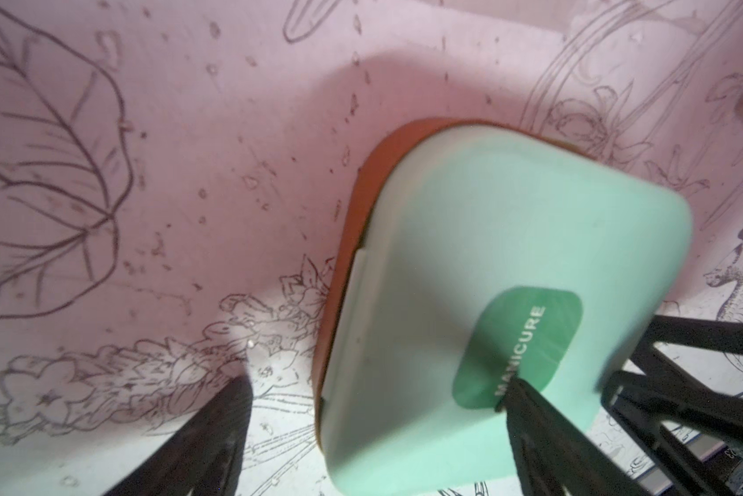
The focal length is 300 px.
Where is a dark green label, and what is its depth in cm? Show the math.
Pixel: (527, 325)
Edge pixels: (490, 407), (544, 288)
Apparent size = √((544 - 490)² + (407 - 288)²) = 131 px
Actual size ≈ 4.0 cm
Depth = focal length × actual size / apparent size = 300 × 4.0 / 131 = 9.2 cm
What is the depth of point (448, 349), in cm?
7.8
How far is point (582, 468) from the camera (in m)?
0.060
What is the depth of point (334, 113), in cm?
7.6
